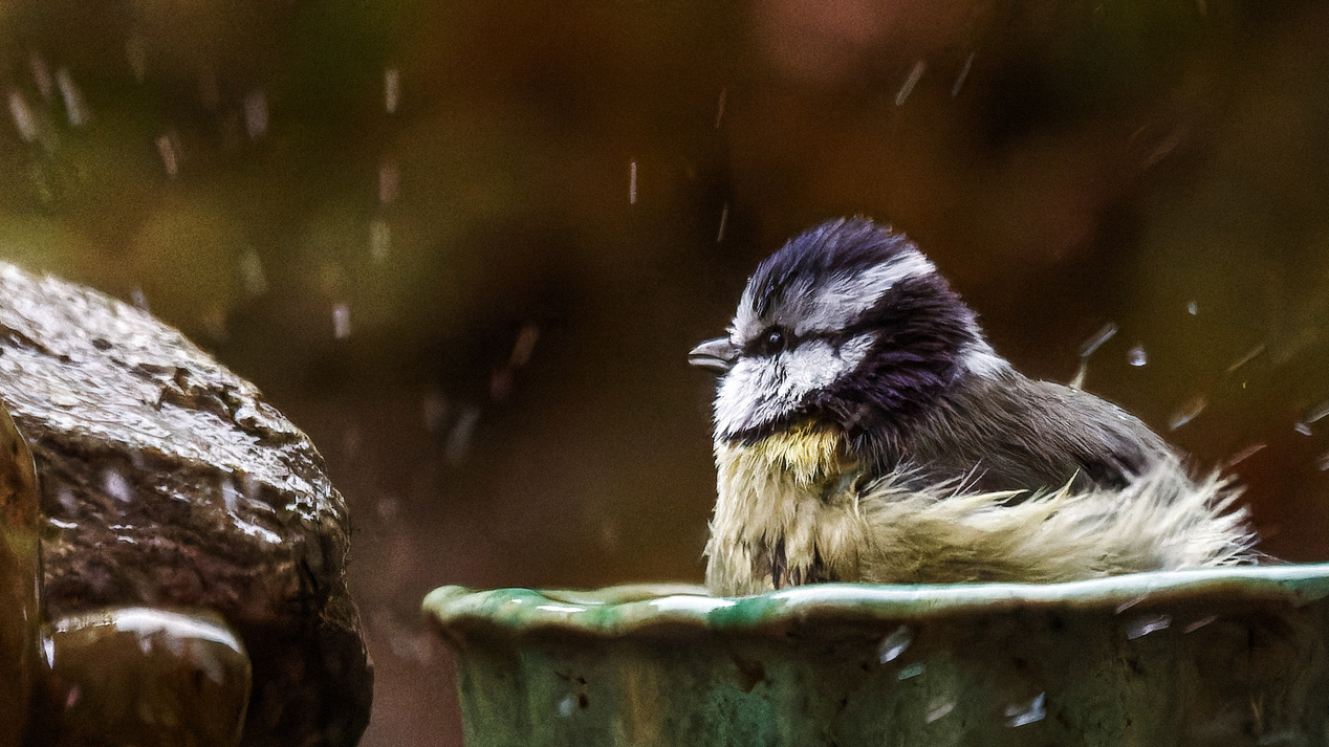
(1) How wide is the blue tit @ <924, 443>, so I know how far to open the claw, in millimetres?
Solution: about 49 mm
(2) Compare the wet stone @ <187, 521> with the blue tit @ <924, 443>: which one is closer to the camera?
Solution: the wet stone
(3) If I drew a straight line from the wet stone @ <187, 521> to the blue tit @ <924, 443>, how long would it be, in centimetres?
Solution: about 12.2 cm
